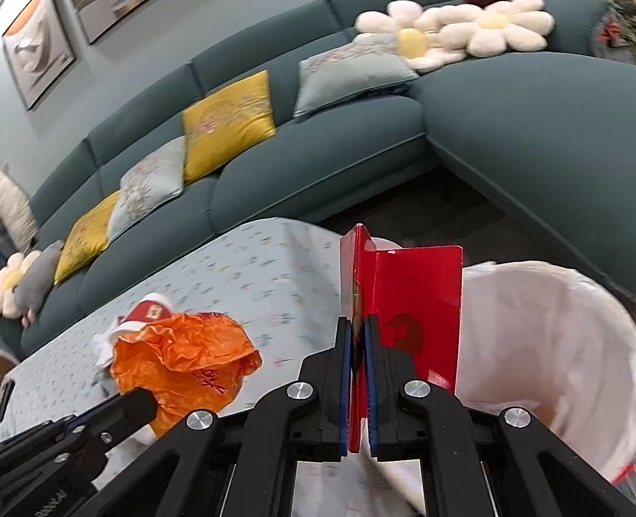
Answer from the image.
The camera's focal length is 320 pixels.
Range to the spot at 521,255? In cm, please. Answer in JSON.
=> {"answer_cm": 73.5}
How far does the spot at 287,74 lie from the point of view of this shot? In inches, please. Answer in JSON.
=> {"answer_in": 47.5}
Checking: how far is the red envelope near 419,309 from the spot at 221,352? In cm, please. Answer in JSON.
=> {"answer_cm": 10.1}
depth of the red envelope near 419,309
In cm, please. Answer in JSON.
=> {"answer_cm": 12.9}
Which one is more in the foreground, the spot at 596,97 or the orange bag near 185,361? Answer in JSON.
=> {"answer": "orange bag near 185,361"}
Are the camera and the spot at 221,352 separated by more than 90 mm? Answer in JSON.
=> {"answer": true}
